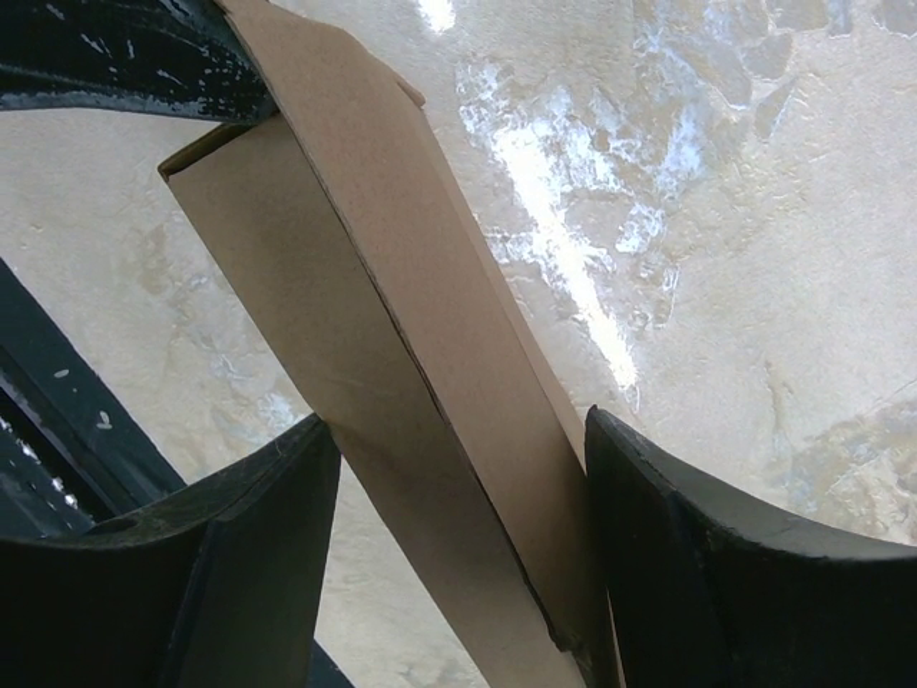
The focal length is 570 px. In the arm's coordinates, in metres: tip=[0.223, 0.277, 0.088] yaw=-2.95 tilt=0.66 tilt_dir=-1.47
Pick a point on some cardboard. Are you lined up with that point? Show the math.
Cardboard: pixel (440, 465)
Going straight down, the gripper lands at: (464, 420)
Error right in the picture: about -0.007 m
Error up in the picture: about -0.001 m
Picture right, in the arm's axes = (cos(yaw), sin(yaw)) = (cos(-2.95), sin(-2.95)) = (-0.982, -0.190)
Picture up, in the arm's axes = (-sin(yaw), cos(yaw)) = (0.190, -0.982)
Move = error right * picture right + error up * picture up = -0.007 * (-0.982, -0.190) + (-0.001) * (0.190, -0.982) = (0.007, 0.002) m
Goal = tip + move = (0.223, 0.277) + (0.007, 0.002) = (0.230, 0.279) m
Distance to move = sqrt(0.007^2 + 0.002^2) = 0.007 m
Lined up (within 0.02 m)? 0.007 < 0.02, so yes
